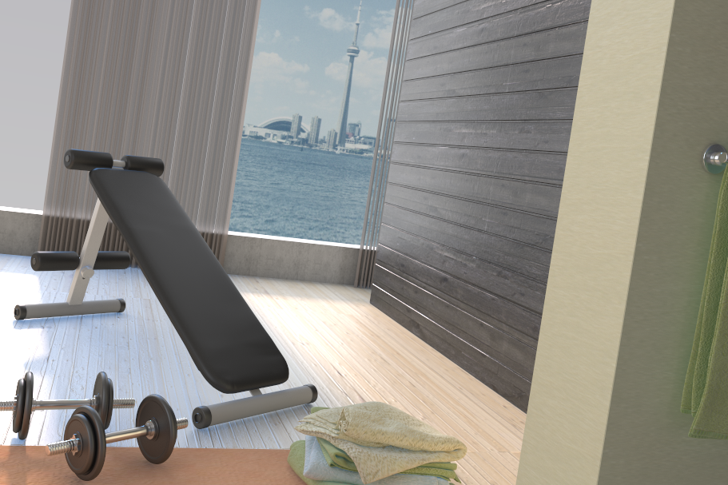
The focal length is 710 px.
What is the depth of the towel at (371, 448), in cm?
194.8
